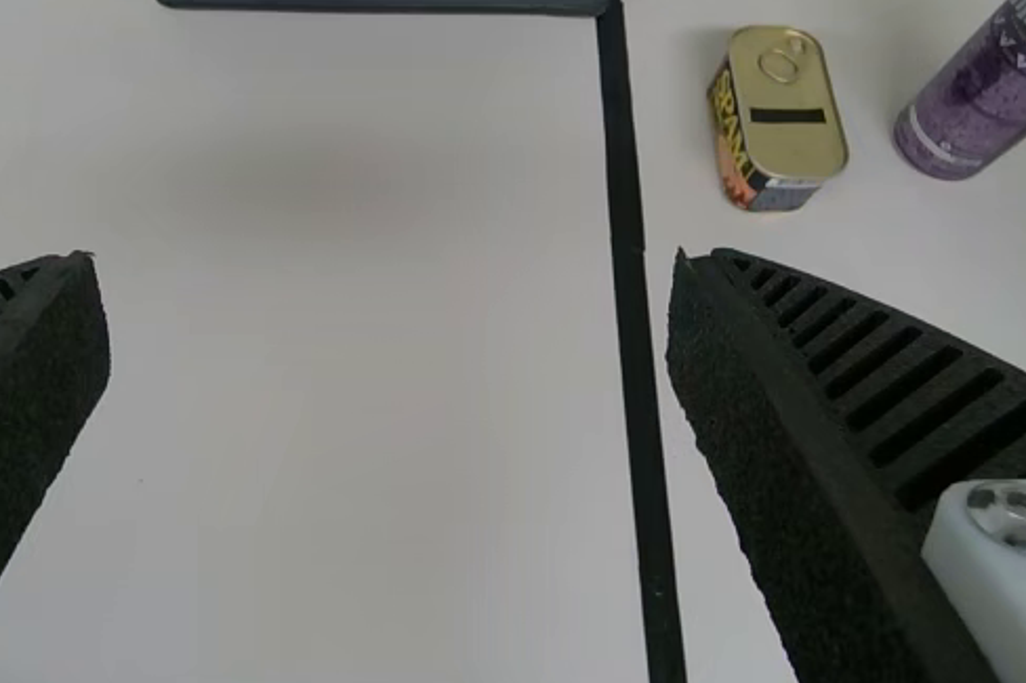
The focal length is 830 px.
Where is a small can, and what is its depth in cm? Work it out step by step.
Position in the image: (770, 95)
Edge pixels: (764, 27), (790, 208)
Size in the image = √((790 - 764)² + (208 - 27)²) = 183 px
Physical size ≈ 10.9 cm
Distance = focal length · physical size / size in the image = 830 · 10.9 / 183 = 49.4 cm
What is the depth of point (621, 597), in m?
0.393
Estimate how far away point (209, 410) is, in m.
0.428
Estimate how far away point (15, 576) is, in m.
0.393
